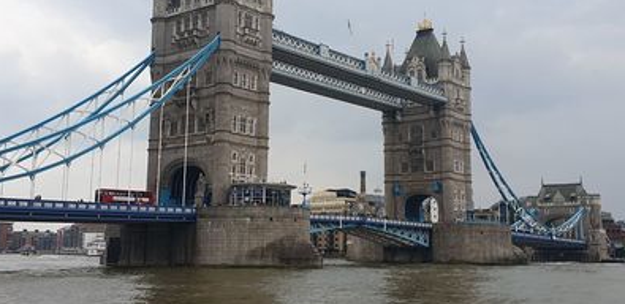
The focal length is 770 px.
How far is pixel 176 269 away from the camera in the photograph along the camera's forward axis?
66099mm

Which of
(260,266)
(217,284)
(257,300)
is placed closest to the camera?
(257,300)

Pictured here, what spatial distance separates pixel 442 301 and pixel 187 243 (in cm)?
3936

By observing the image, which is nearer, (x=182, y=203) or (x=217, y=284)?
(x=217, y=284)

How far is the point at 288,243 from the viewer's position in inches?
2859

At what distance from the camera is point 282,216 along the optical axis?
7291cm

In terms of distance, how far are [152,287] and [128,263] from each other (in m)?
35.3

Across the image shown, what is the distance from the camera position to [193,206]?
246 feet

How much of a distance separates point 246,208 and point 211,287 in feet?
89.6

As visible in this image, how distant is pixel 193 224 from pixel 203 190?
275 inches

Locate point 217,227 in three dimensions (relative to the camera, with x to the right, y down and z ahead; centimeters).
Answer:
(-878, 694, 7179)

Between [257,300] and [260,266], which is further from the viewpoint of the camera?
[260,266]

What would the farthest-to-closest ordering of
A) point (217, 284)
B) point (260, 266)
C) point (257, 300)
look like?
1. point (260, 266)
2. point (217, 284)
3. point (257, 300)

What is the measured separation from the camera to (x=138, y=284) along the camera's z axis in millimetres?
48077

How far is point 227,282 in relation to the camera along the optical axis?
49.1 meters

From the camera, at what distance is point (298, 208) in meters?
74.1

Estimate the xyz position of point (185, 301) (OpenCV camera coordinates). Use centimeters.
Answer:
(-582, 687, 3584)

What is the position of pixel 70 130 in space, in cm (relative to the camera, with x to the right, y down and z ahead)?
(-2237, -198, 7146)

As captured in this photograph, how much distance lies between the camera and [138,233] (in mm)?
78322

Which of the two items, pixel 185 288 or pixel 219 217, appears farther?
pixel 219 217

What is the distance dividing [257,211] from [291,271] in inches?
335

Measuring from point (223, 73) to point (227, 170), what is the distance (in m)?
9.99

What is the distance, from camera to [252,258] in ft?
232
